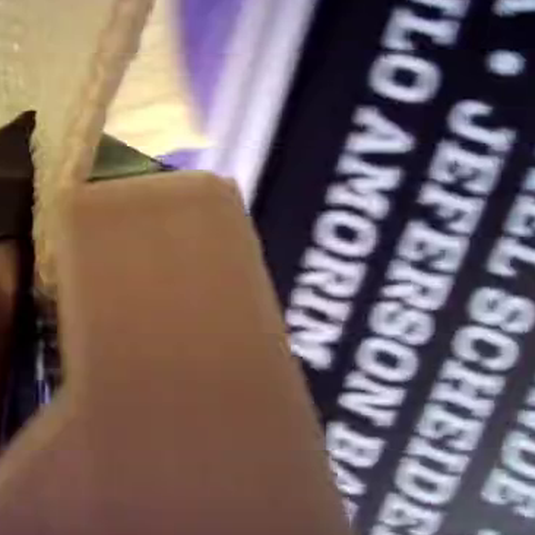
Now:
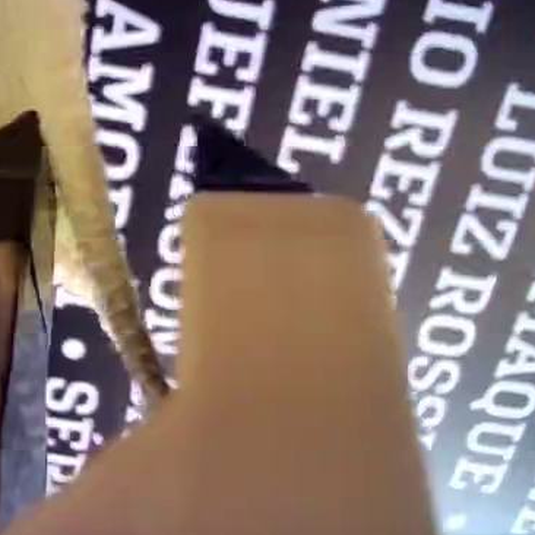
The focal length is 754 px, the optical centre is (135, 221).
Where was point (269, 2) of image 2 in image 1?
[504, 131]
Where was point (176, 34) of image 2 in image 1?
[420, 146]
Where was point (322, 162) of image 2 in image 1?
out of view
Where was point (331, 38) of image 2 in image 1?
out of view
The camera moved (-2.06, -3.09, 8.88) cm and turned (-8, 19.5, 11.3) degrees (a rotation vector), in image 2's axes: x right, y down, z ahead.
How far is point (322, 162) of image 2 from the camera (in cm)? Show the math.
Same point in image 1: out of view, so can't triangulate
Estimated depth ≈ 33.0 cm
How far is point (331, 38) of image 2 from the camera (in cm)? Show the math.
Same point in image 1: out of view, so can't triangulate
Estimated depth ≈ 31.2 cm
